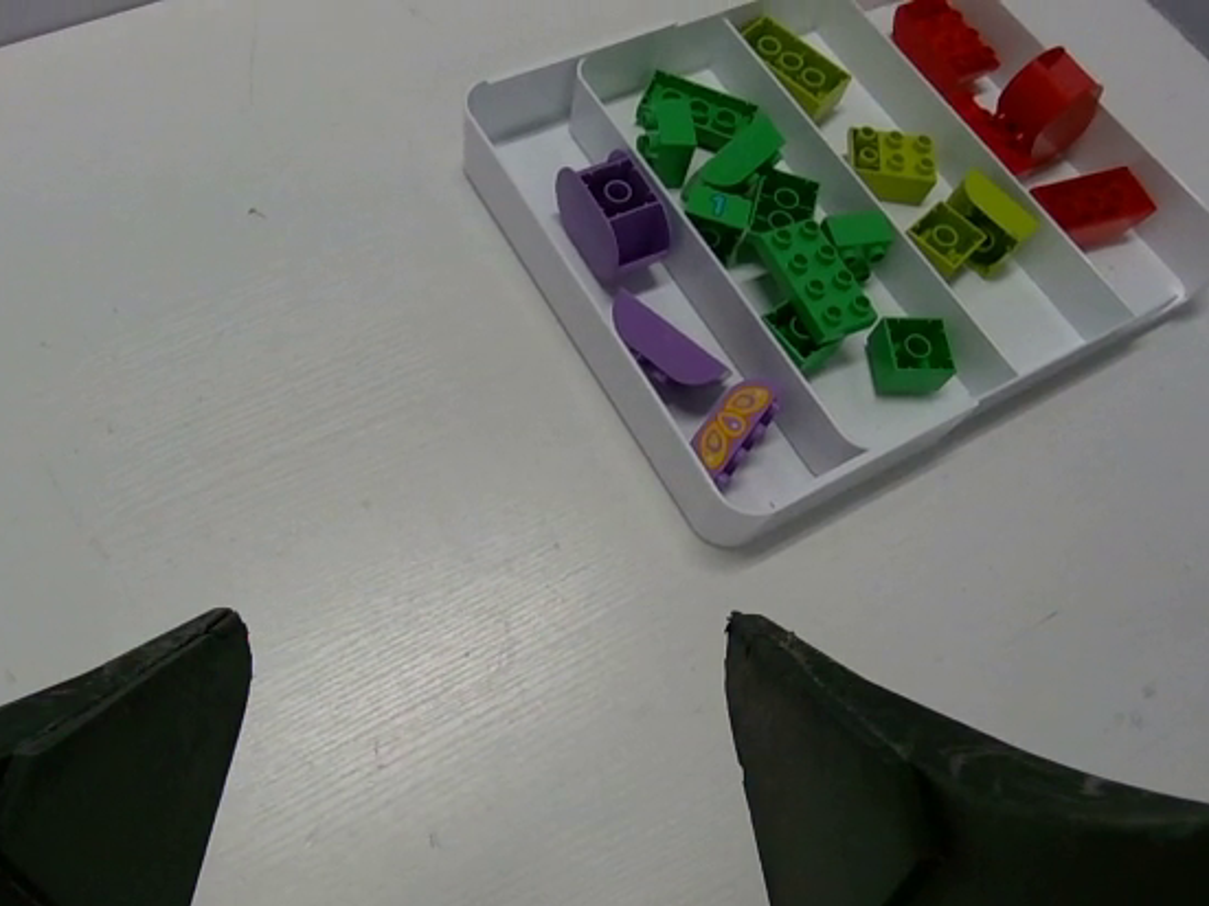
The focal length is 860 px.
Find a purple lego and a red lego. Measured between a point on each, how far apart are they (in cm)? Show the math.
Purple lego: at (611, 209), depth ≈ 42.2 cm
Red lego: at (1098, 207), depth ≈ 46.2 cm
Difference in the image plane ≈ 27.0 cm
Depth difference = 46.2 - 42.2 = 4.0 cm
Straight-line distance = √(difference in the image plane² + depth difference²) = √(27.0² + 4.0²) = 27.3 cm
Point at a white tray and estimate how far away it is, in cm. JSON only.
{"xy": [1065, 301], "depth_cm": 45.6}
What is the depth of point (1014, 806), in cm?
6.7
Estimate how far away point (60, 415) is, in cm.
40.6
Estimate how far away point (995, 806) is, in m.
0.07
